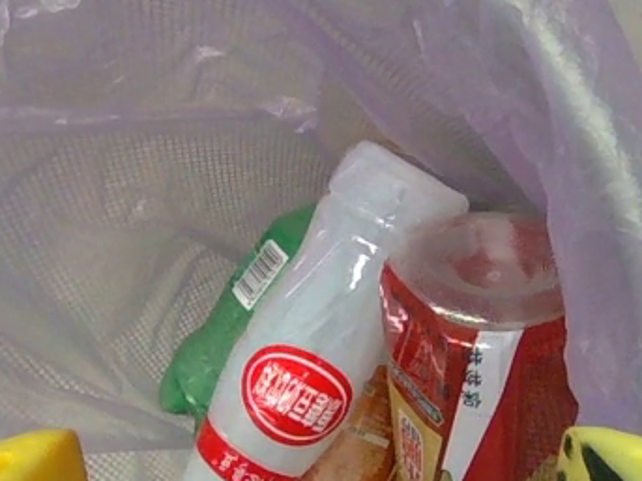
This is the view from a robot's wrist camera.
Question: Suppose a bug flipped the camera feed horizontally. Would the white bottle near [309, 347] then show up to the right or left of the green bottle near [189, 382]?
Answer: Left

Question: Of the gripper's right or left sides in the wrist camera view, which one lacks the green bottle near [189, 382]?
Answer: Right

